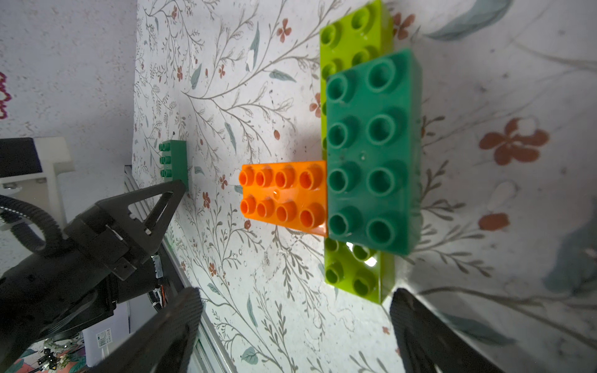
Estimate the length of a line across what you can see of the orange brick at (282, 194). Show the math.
True span ≈ 3.0 cm
Opposite edges: (282, 163), (283, 226)
Span in the image = √((283 − 282)² + (226 − 163)²) = 63 px
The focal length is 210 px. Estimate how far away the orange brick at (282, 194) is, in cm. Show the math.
Depth = focal length × true span / span in the image = 210 × 3.0 / 63 = 10.0 cm
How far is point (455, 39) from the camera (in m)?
0.09
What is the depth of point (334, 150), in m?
0.08
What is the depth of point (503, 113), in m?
0.08
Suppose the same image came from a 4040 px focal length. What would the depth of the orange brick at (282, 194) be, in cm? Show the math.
Depth = focal length × true span / span in the image = 4040 × 3.0 / 63 = 192.4 cm
